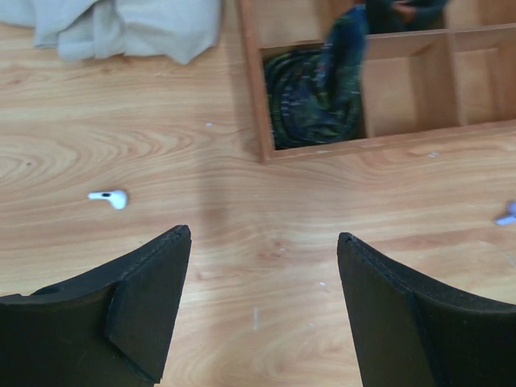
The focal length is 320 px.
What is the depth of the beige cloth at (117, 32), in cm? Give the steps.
Real size ~ 14.5 cm
Edges: (35, 32), (218, 32)
Apparent size = 218 - 35 = 183 px
Depth = focal length * real size / apparent size = 320 * 14.5 / 183 = 25.4 cm
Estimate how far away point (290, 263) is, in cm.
29.8
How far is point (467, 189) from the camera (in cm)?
31.8
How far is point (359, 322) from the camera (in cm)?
11.3
